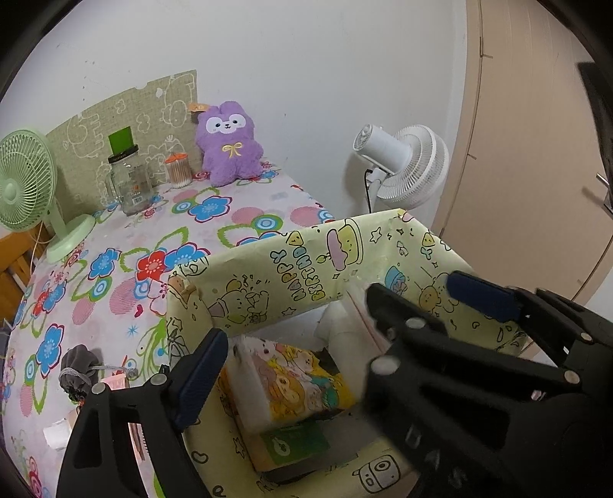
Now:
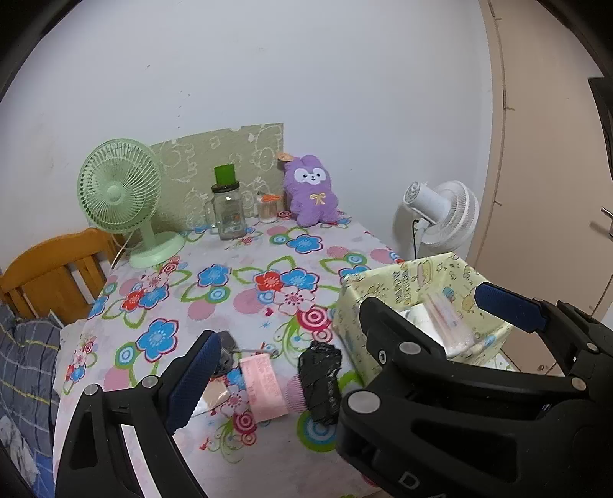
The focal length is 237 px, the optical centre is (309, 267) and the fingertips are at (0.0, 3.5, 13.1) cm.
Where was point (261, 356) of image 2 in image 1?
[118, 378]
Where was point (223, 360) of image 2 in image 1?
[76, 383]
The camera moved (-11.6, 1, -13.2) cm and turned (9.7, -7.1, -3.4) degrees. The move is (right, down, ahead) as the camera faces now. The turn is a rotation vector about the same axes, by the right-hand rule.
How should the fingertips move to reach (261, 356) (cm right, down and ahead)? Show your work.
Match in image 1: (118, 378)
Lens distortion: too large to triangulate
Estimated depth ≈ 29.3 cm
Right of the camera ≈ -6.3 cm
Down from the camera ≈ 11.8 cm
Offset = (right, down, depth) - fingertips = (-6.3, 11.8, 29.3) - (0.0, 3.5, 13.1) = (-6.3, 8.3, 16.2) cm
Would the fingertips close on that exact spot? no
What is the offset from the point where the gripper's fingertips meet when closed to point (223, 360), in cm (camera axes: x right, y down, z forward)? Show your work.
Match in image 1: (76, 383)
Lens distortion: too large to triangulate
Estimated depth ≈ 26.0 cm
Right of the camera ≈ -10.5 cm
Down from the camera ≈ 11.3 cm
Offset = (right, down, depth) - fingertips = (-10.5, 11.3, 26.0) - (0.0, 3.5, 13.1) = (-10.5, 7.8, 12.9) cm
Would the fingertips close on that exact spot? no
